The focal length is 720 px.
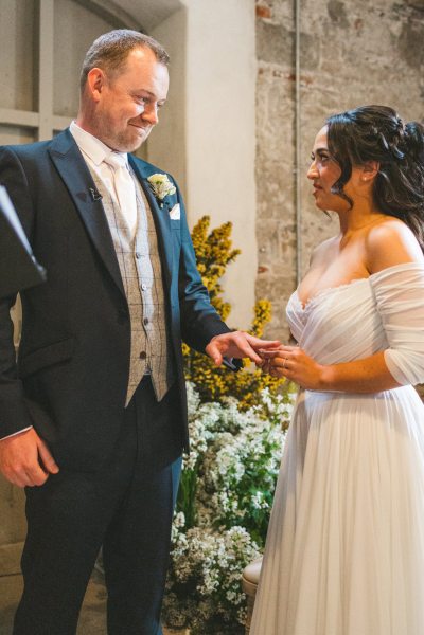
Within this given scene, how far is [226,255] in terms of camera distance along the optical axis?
13.1 feet

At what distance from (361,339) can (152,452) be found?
691mm

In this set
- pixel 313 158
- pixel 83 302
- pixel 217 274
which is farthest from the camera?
pixel 217 274

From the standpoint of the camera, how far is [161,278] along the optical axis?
7.14 ft

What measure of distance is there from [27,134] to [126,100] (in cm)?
225

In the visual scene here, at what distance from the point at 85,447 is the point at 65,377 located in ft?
0.65

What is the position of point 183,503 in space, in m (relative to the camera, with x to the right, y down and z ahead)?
(-0.13, 0.87, 3.41)

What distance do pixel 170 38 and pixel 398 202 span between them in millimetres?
2561

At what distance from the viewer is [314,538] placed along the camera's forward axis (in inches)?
80.8

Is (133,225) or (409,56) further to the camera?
(409,56)

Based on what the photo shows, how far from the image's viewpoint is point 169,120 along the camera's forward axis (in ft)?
14.0

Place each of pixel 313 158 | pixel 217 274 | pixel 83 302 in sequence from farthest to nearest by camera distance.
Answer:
pixel 217 274 → pixel 313 158 → pixel 83 302

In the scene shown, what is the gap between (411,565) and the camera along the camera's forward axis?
77.5 inches

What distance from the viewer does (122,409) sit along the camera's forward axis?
6.68ft

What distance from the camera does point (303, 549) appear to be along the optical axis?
2072 millimetres

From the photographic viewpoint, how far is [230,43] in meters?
4.26

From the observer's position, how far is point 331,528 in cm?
203

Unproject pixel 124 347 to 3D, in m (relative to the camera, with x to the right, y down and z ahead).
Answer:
(-0.25, 0.08, 2.03)

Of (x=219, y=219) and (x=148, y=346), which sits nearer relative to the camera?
(x=148, y=346)

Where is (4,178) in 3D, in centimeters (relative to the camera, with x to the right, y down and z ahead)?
(-57, -38, 198)

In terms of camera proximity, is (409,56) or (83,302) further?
(409,56)

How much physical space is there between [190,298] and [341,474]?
2.40 feet

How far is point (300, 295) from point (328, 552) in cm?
80
